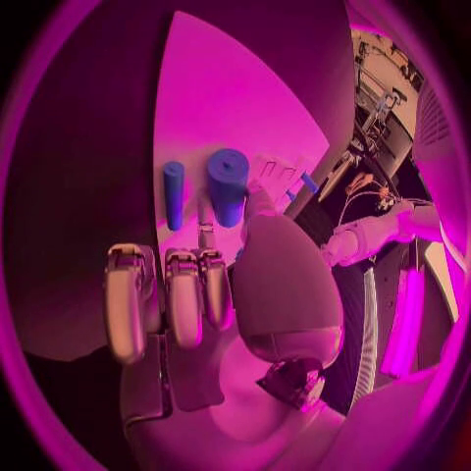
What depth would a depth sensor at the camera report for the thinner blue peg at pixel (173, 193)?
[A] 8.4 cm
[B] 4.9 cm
A
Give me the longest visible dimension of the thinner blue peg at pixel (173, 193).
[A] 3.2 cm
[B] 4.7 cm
B
